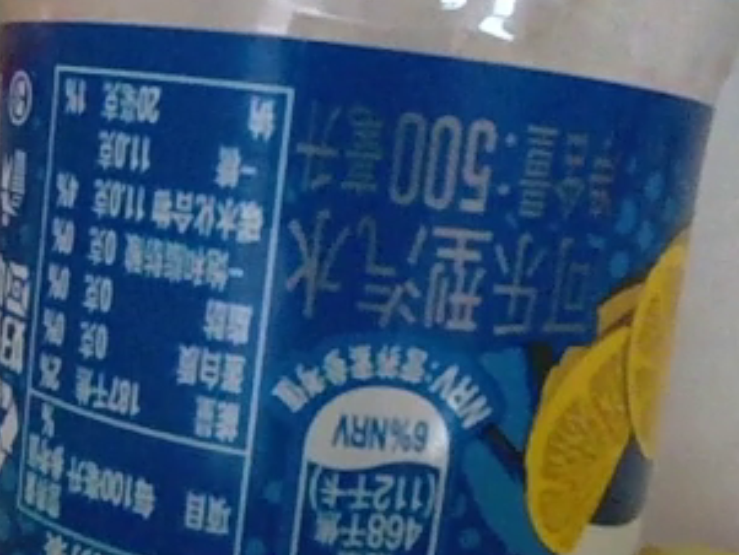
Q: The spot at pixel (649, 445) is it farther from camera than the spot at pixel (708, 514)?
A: No.
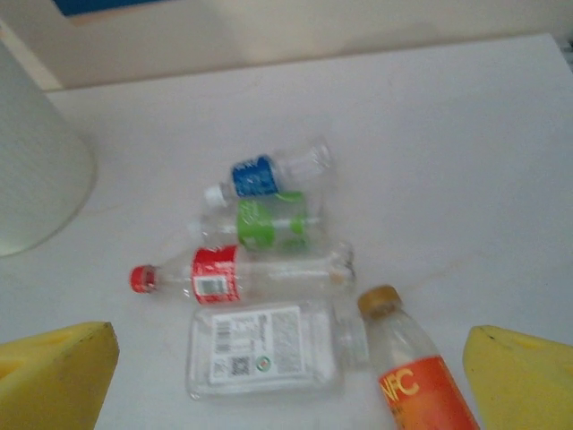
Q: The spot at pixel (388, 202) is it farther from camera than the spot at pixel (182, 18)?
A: No.
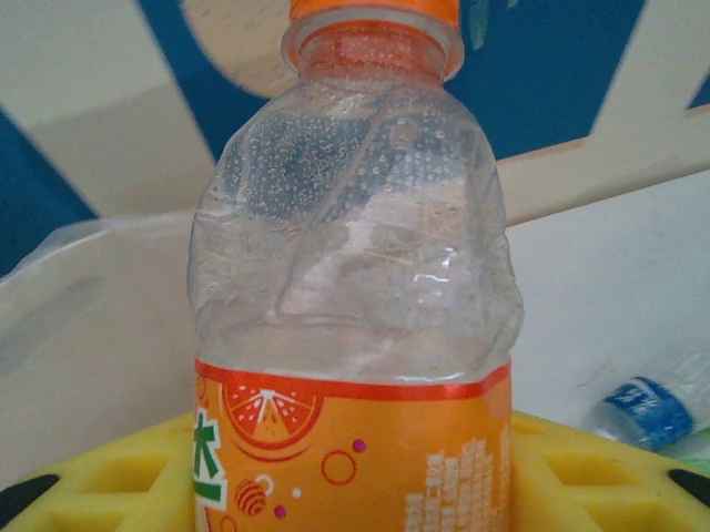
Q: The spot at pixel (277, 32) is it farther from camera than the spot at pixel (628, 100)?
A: No.
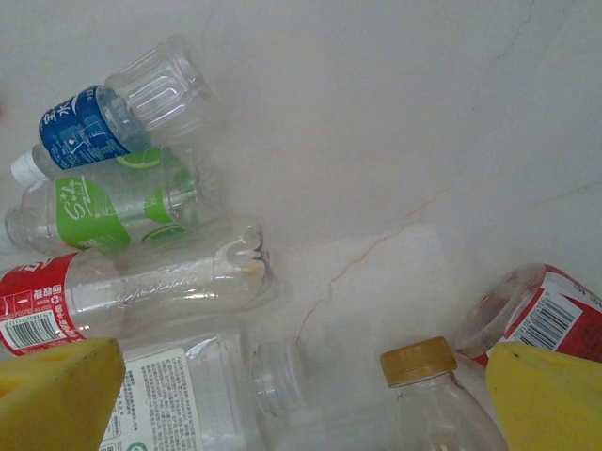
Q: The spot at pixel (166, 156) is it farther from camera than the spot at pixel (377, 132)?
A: No.
